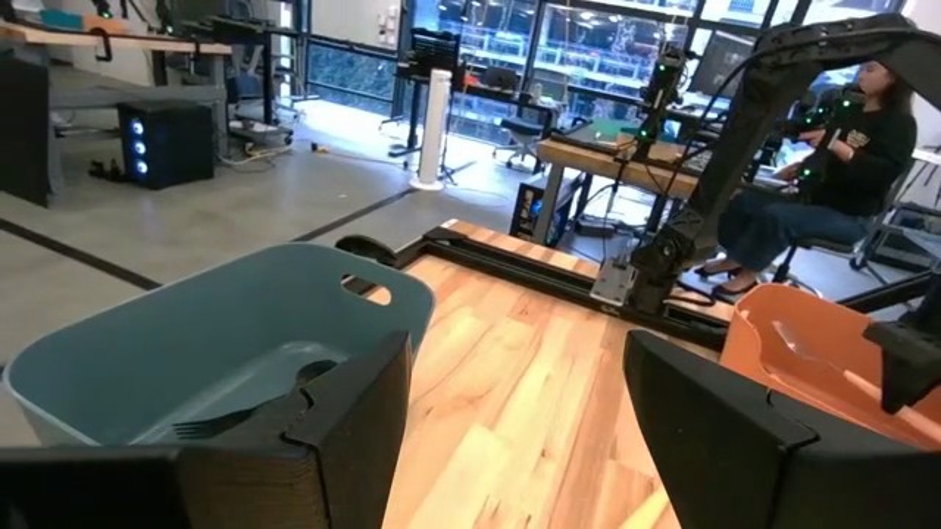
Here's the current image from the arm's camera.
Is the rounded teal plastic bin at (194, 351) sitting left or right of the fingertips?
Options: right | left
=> left
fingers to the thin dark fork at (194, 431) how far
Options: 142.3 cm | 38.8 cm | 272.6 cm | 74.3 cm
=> 38.8 cm
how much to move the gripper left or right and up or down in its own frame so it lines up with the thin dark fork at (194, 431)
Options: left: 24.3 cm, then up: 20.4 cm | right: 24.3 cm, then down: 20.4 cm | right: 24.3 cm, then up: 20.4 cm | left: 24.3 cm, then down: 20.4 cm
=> left: 24.3 cm, then down: 20.4 cm
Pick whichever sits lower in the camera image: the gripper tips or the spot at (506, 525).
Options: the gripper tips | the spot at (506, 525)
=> the spot at (506, 525)
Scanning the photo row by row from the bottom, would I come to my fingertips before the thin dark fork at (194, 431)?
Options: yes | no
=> no
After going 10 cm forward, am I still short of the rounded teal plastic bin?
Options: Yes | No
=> Yes
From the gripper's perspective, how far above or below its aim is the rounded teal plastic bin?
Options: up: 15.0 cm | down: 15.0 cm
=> down: 15.0 cm
